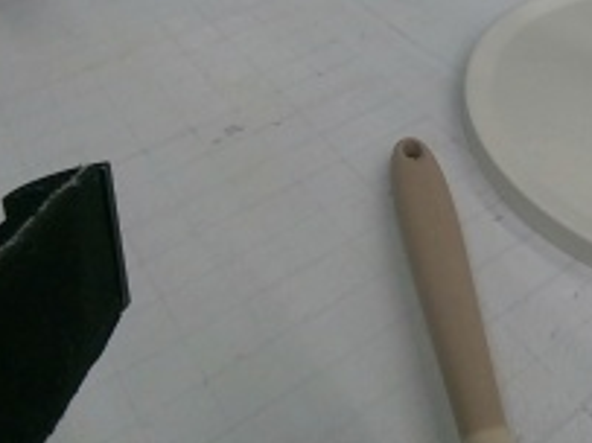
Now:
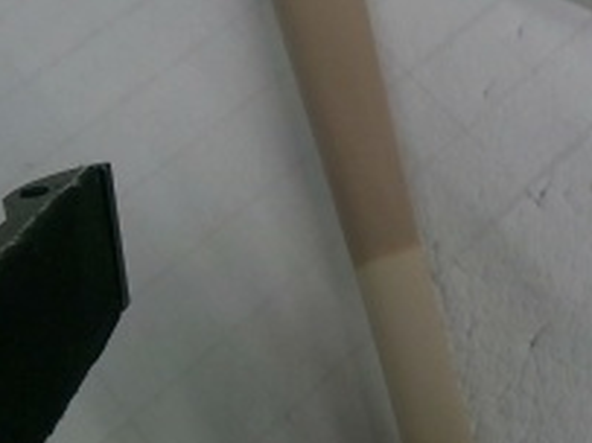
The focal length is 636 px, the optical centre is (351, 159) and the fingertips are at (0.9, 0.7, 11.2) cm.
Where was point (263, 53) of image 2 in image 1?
[399, 297]
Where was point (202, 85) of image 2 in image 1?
[357, 315]
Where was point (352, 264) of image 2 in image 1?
[459, 437]
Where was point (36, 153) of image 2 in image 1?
[244, 349]
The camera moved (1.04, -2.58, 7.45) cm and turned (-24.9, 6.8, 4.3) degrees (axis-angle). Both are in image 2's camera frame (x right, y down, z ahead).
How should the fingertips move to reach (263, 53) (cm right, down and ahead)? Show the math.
Same point in image 1: (399, 297)
Lens distortion: small
Corrected for the turn = (399, 297) rotated by (24.9, -6.8, -4.3) degrees = (322, 15)
Disparity in x = 322 - 263 = 59 px
Pixels from centre = 322 - 351 = -29 px
Depth = (focal length · move right - pixels from centre · move ahead) / disparity = (636 · 1.04 - (-29) · 7.45) / 59 = (661.44 - (-216.05)) / 59 = 877.49 / 59 = 14.9 cm
Right of the camera = (x - centre x) · depth / focal length = (263 - 351) · 14.9 / 636 = -2.1 cm
Down from the camera = (y - centre y) · depth / focal length = (53 - 159) · 14.9 / 636 = -2.5 cm
Offset = (right, down, depth) - fingertips = (-2.1, -2.5, 14.9) - (0.9, 0.7, 11.2) = (-3.0, -3.2, 3.7) cm
Between the fingers? no
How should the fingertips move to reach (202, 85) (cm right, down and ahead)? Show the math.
Same point in image 1: (357, 315)
Lens distortion: small
Corrected for the turn = (357, 315) rotated by (24.9, -6.8, -4.3) degrees = (282, 36)
Disparity in x = 282 - 202 = 80 px
Pixels from centre = 282 - 351 = -69 px
Depth = (focal length · move right - pixels from centre · move ahead) / disparity = (636 · 1.04 - (-69) · 7.45) / 80 = (661.44 - (-514.05)) / 80 = 1175.49 / 80 = 14.7 cm
Right of the camera = (x - centre x) · depth / focal length = (202 - 351) · 14.7 / 636 = -3.4 cm
Down from the camera = (y - centre y) · depth / focal length = (85 - 159) · 14.7 / 636 = -1.7 cm
Offset = (right, down, depth) - fingertips = (-3.4, -1.7, 14.7) - (0.9, 0.7, 11.2) = (-4.3, -2.4, 3.5) cm
Between the fingers? no
